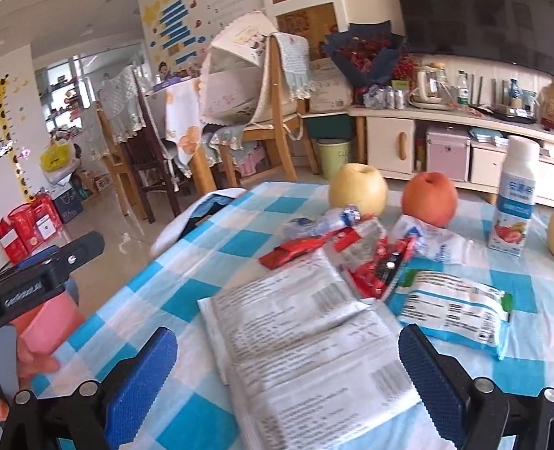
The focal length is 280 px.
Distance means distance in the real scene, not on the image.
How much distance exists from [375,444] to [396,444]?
0.047 ft

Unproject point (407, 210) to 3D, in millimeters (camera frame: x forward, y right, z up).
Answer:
(324, 165, 21)

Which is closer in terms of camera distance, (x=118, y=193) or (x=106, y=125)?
(x=106, y=125)

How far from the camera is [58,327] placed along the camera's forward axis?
266mm

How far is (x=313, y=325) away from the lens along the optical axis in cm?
21.0

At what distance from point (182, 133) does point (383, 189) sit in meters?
1.251

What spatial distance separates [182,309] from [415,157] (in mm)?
1378

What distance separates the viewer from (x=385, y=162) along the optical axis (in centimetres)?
136.1

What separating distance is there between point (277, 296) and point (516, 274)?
26.6cm

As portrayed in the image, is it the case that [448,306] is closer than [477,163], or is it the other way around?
[448,306]

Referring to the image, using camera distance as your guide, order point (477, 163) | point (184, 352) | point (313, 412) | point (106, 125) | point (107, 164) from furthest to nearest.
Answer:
point (107, 164) → point (106, 125) → point (477, 163) → point (184, 352) → point (313, 412)

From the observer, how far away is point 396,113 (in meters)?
1.186

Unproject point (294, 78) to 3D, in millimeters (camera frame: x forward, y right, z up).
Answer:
(1281, 80, 759)

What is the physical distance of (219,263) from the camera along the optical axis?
34.3 cm

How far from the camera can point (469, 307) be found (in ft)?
0.587

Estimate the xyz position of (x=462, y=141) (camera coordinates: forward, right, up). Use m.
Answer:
(1.037, 0.856, 0.417)

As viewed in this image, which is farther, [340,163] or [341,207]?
[340,163]

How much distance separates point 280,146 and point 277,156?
0.624 meters

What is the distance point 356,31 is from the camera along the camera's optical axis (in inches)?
49.57

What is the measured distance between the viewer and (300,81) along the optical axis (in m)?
1.332

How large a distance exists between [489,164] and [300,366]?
1.363 metres

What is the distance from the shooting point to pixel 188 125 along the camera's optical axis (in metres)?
1.334

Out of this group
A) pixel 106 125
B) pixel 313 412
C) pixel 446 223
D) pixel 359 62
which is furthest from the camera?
pixel 106 125
